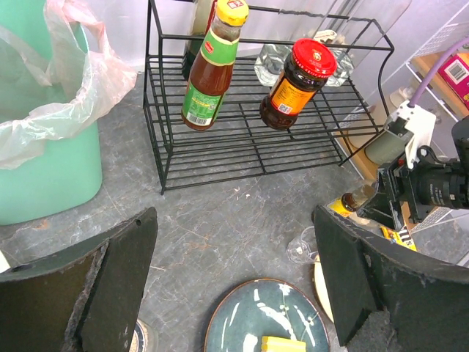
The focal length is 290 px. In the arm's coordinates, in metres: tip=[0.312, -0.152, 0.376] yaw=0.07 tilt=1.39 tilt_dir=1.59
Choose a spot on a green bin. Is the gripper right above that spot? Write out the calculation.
Green bin: pixel (59, 180)
Where the gripper would land: (172, 297)
Error right in the picture ≈ -0.166 m
Error up in the picture ≈ 0.120 m
Picture right, in the arm's axes = (cos(yaw), sin(yaw)) = (cos(0.07), sin(0.07)) = (0.998, 0.070)
Picture up, in the arm's axes = (-sin(yaw), cos(yaw)) = (-0.070, 0.998)
Move = error right × picture right + error up × picture up = -0.166 × (0.998, 0.070) + 0.120 × (-0.070, 0.998) = (-0.174, 0.108) m
Goal = tip + move = (0.312, -0.152) + (-0.174, 0.108) = (0.138, -0.044) m
Distance to move = √((-0.174)² + 0.108²) = 0.205 m
Lined up (within 0.02 m)? 0.205 ≥ 0.02, so no
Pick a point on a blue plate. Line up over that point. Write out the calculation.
Blue plate: pixel (264, 307)
Where the gripper would land: (172, 297)
Error right in the picture ≈ 0.155 m
Error up in the picture ≈ -0.011 m
Picture right, in the arm's axes = (cos(yaw), sin(yaw)) = (cos(0.07), sin(0.07)) = (0.998, 0.070)
Picture up, in the arm's axes = (-sin(yaw), cos(yaw)) = (-0.070, 0.998)
Move = error right × picture right + error up × picture up = 0.155 × (0.998, 0.070) + (-0.011) × (-0.070, 0.998) = (0.155, 0.000) m
Goal = tip + move = (0.312, -0.152) + (0.155, 0.000) = (0.467, -0.152) m
Distance to move = √(0.155² + 0.000²) = 0.155 m
Lined up before the move (within 0.02 m)? 0.155 ≥ 0.02, so no
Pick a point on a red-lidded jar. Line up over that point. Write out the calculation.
Red-lidded jar: pixel (310, 64)
Where the gripper would land: (172, 297)
Error right in the picture ≈ 0.124 m
Error up in the picture ≈ 0.255 m
Picture right, in the arm's axes = (cos(yaw), sin(yaw)) = (cos(0.07), sin(0.07)) = (0.998, 0.070)
Picture up, in the arm's axes = (-sin(yaw), cos(yaw)) = (-0.070, 0.998)
Move = error right × picture right + error up × picture up = 0.124 × (0.998, 0.070) + 0.255 × (-0.070, 0.998) = (0.106, 0.263) m
Goal = tip + move = (0.312, -0.152) + (0.106, 0.263) = (0.418, 0.111) m
Distance to move = √(0.106² + 0.263²) = 0.284 m
Lined up before the move (within 0.02 m)? 0.284 ≥ 0.02, so no
